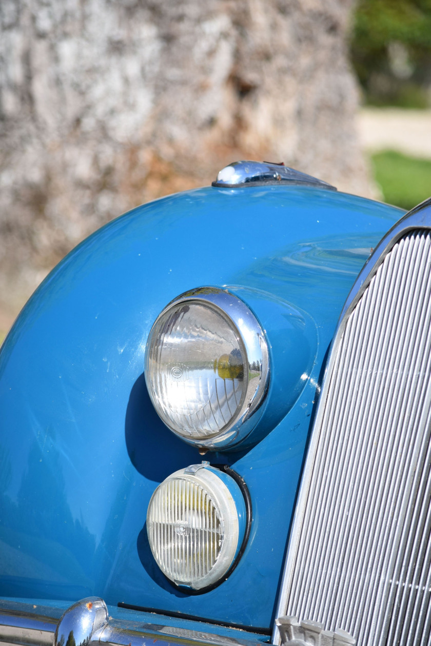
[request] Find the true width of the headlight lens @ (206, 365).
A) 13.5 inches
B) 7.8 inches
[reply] B) 7.8 inches
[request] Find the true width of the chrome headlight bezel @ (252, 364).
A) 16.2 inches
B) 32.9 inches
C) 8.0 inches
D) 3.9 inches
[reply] C) 8.0 inches
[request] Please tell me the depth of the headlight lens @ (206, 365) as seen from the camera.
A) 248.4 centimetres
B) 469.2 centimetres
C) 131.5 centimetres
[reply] C) 131.5 centimetres
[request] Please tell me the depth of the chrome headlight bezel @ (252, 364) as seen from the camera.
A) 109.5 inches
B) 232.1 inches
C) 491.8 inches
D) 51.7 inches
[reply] D) 51.7 inches
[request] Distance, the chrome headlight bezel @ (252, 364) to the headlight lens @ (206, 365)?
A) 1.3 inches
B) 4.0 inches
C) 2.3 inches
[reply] C) 2.3 inches
